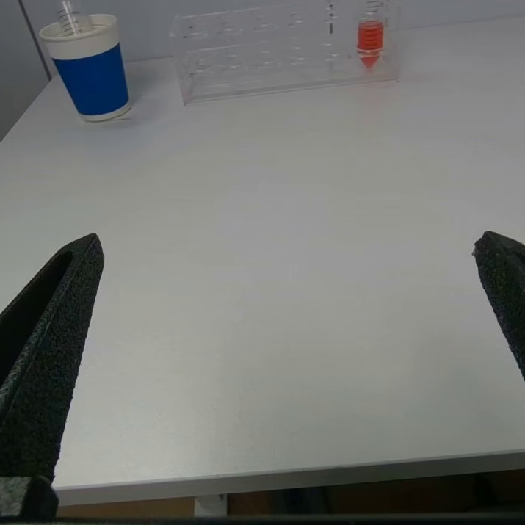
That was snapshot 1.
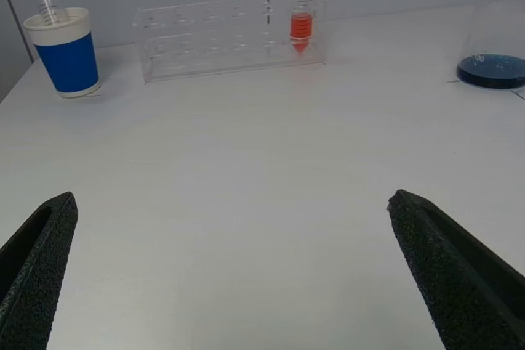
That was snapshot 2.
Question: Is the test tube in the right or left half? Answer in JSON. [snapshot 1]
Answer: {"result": "left"}

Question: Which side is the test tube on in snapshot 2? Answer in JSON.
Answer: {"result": "left"}

